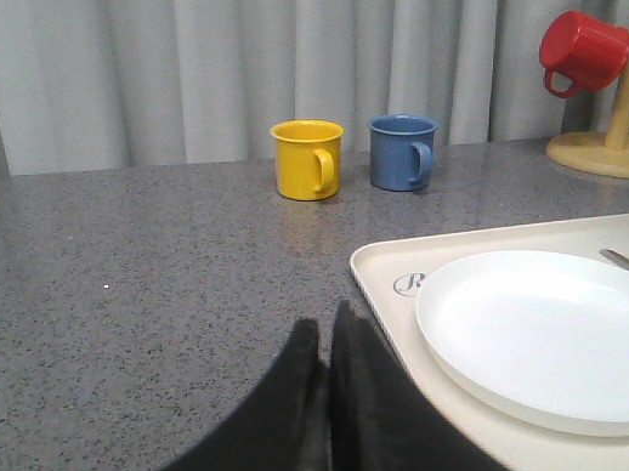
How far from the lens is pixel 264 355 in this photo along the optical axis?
391 millimetres

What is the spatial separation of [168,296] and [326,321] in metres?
0.12

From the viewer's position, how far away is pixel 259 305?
0.45 m

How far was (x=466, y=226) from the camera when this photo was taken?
0.57 meters

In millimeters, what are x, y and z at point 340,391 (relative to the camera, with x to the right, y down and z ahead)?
(5, 27, 103)

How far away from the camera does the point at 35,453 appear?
1.049 ft

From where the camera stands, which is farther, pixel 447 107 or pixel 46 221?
pixel 447 107

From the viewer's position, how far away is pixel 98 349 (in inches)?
15.74

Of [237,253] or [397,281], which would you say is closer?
[397,281]

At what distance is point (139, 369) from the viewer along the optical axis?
1.244 feet

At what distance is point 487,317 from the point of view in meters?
0.42

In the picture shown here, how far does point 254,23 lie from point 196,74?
9.1 centimetres

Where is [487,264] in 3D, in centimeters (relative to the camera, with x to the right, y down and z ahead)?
(13.5, 2.2, 45.9)

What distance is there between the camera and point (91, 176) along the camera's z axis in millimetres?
707

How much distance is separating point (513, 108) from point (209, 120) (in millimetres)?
410

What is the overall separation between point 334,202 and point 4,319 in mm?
323

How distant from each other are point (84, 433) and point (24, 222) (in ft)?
1.06

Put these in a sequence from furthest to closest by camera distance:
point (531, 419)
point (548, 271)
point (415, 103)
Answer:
point (415, 103)
point (548, 271)
point (531, 419)

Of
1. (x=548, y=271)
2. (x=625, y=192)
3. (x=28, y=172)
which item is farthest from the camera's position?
(x=28, y=172)

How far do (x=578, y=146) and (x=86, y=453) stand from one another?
2.186ft

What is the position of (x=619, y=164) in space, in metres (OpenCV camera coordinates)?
(0.356, -0.083, 0.686)

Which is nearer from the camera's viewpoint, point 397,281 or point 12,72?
point 397,281

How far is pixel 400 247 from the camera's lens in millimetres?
508
